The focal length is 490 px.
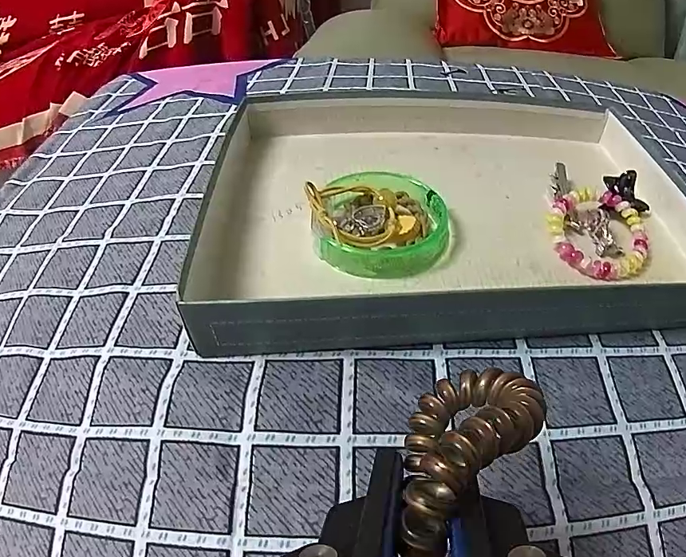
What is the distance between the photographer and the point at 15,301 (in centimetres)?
25.2

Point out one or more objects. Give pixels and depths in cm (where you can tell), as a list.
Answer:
- black clip [624, 188]: 28.1 cm
- brown spiral hair tie [473, 437]
- grey tray [461, 318]: 20.3 cm

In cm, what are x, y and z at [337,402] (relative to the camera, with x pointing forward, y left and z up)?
(19.7, 0.3, -5.0)

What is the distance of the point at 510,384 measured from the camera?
121 mm

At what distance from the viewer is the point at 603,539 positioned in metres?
0.144

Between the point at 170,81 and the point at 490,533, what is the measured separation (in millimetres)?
541

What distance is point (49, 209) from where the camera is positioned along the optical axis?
0.321m

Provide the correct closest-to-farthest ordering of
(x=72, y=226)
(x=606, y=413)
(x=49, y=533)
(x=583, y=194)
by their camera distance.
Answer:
(x=49, y=533)
(x=606, y=413)
(x=583, y=194)
(x=72, y=226)

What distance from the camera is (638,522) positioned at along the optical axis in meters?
0.147

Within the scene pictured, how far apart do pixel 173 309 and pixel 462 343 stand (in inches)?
5.63

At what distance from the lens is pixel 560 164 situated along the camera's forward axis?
305 mm

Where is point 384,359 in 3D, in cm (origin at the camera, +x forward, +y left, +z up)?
(21.3, -1.8, -3.5)

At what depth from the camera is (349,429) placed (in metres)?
0.188

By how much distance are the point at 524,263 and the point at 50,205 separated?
33.4cm

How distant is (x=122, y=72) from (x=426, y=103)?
31.85 inches

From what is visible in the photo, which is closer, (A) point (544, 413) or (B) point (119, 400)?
(A) point (544, 413)

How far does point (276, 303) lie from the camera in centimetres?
19.4

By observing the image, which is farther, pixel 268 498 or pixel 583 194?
pixel 583 194
